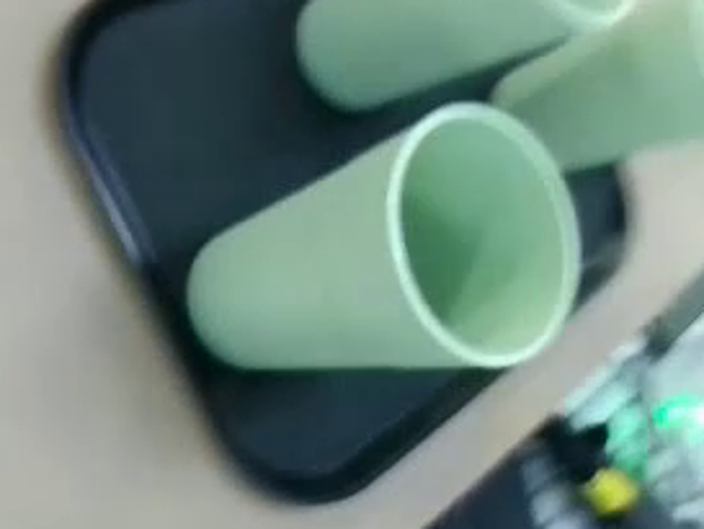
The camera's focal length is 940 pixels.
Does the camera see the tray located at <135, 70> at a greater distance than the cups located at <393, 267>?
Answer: Yep
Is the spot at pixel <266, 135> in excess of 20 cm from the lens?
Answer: Yep
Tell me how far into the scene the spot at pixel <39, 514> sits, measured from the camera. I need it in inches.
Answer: 14.3 in
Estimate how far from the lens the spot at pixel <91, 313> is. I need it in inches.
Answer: 15.4 in
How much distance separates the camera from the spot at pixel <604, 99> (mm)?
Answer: 484 mm
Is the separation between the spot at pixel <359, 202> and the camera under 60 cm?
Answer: Yep
